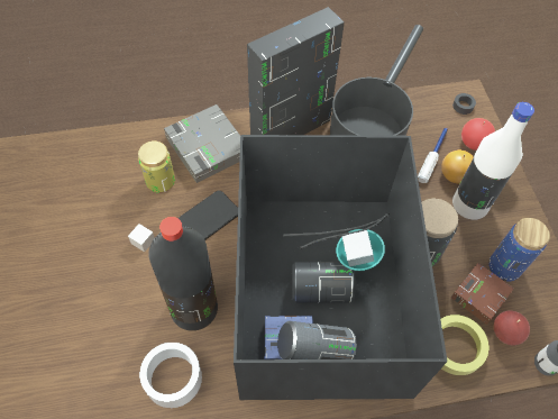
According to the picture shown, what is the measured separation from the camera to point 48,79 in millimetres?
2526

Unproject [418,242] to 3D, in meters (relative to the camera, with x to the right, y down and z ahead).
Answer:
(0.230, 0.054, 0.962)

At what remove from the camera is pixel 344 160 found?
1.081 metres

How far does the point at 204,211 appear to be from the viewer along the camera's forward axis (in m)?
1.184

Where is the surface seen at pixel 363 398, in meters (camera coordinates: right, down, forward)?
(0.144, 0.322, 1.002)

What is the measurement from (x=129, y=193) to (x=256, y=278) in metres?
0.327

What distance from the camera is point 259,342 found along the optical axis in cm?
105.4

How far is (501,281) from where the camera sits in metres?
1.096

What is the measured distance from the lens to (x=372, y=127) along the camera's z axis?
131.0cm

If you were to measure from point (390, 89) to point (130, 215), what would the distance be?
61.6 centimetres

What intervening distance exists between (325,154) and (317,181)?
0.294 ft

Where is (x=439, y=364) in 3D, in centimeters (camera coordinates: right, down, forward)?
(22.9, 22.0, 83.3)

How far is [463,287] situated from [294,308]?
12.47 inches

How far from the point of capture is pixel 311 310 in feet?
3.563

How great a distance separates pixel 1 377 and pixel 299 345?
522 millimetres

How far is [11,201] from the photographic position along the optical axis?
119.8 centimetres

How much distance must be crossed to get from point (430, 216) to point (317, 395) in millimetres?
368

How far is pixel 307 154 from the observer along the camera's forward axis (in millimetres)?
1065
